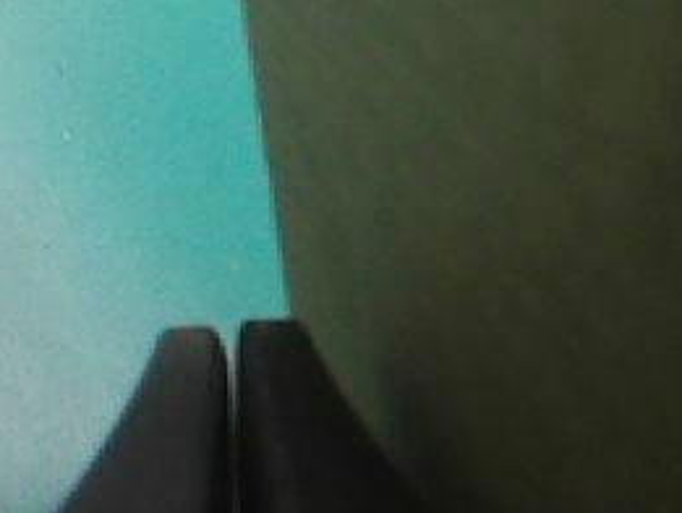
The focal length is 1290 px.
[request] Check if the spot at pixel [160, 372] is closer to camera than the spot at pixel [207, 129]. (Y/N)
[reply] Y
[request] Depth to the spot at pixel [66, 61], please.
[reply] 62.1 centimetres
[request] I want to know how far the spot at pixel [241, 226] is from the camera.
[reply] 66.2 centimetres
